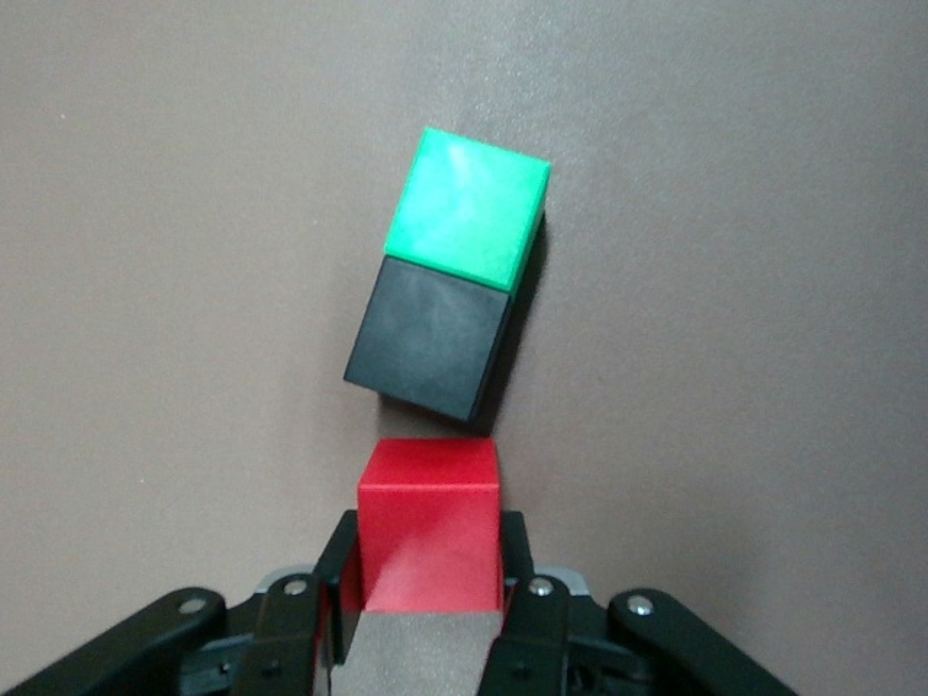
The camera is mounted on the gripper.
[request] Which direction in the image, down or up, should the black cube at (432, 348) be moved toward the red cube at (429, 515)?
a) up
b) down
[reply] b) down
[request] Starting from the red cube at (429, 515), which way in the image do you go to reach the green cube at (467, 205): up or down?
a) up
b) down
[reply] a) up
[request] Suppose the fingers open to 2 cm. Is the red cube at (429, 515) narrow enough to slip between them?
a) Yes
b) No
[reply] b) No
